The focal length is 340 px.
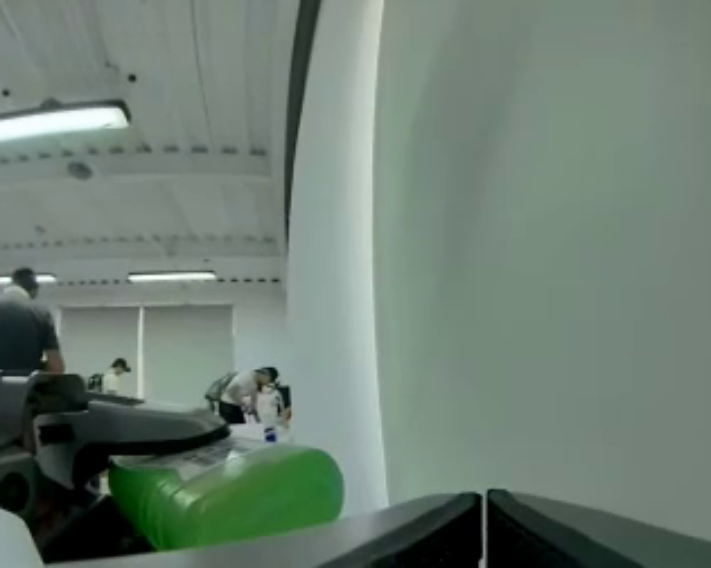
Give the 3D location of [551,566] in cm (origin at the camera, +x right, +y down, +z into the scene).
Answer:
(4.1, 6.7, 5.4)

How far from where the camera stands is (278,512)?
155 mm

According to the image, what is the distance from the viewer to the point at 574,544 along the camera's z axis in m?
0.053

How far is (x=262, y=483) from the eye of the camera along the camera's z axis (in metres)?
0.158

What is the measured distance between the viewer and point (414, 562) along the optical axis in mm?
67

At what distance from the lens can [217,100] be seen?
2900mm

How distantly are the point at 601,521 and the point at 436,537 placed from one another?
4.4 centimetres

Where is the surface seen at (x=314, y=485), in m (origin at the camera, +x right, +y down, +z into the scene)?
(-0.028, 0.107, 0.172)

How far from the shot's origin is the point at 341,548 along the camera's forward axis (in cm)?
7.0

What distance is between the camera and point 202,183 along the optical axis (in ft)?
12.680

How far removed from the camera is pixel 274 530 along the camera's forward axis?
0.151m

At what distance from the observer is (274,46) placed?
228.3 cm

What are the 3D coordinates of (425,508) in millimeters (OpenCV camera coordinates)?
(17, 66, 86)
